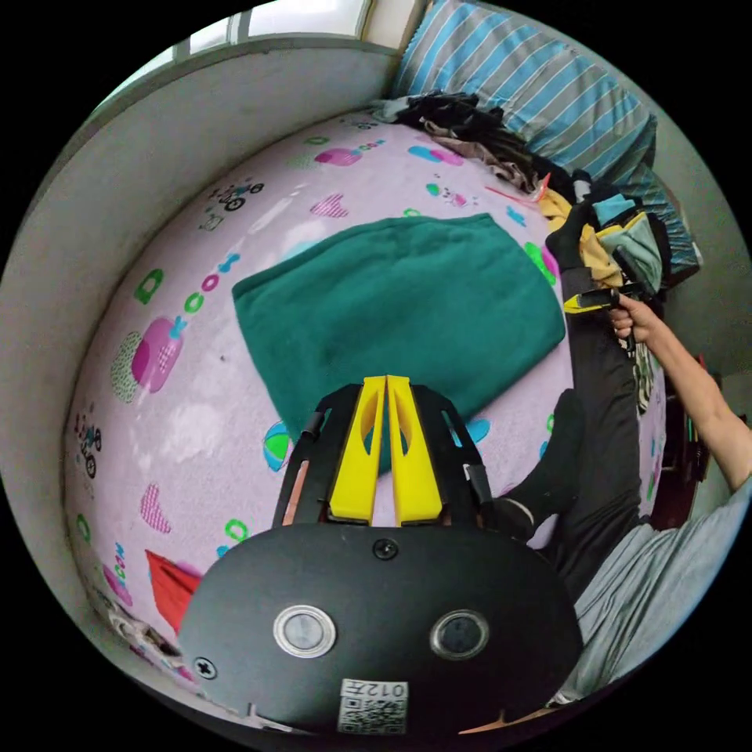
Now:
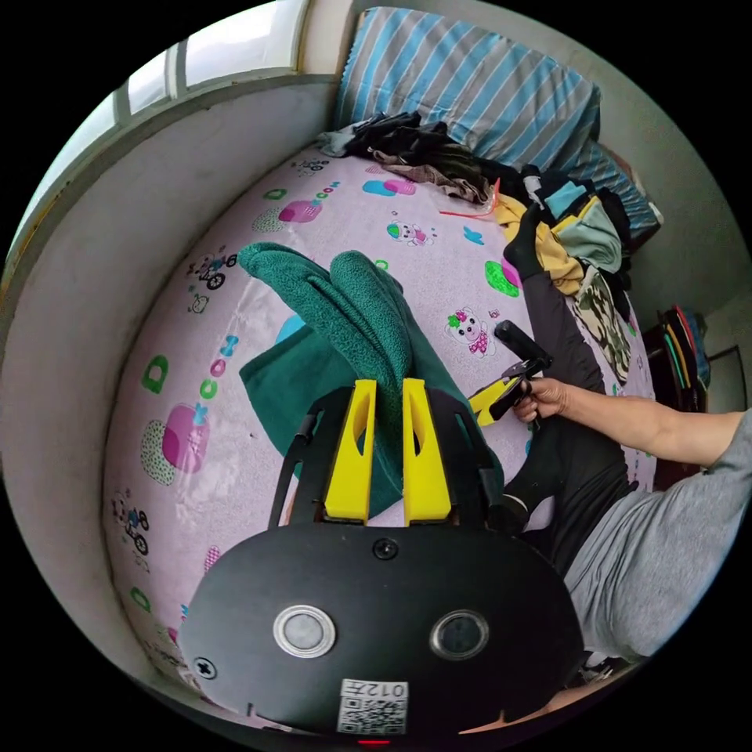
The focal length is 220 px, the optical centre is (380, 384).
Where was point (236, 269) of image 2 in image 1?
[258, 195]
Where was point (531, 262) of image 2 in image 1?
[573, 255]
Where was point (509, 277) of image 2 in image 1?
[548, 264]
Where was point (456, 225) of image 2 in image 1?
[499, 202]
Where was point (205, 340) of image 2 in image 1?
[207, 256]
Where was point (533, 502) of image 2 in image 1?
[541, 516]
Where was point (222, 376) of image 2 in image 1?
[212, 291]
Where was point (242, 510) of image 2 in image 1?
[192, 444]
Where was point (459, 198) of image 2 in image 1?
[506, 181]
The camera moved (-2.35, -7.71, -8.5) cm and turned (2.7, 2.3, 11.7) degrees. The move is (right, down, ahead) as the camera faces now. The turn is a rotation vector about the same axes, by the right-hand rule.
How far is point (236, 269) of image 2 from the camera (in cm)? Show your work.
Match in image 1: (258, 195)
Lens distortion: too large to triangulate
Estimated depth ≈ 48.7 cm
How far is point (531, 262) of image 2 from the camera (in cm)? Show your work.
Match in image 1: (573, 255)
Lens distortion: too large to triangulate
Estimated depth ≈ 58.0 cm
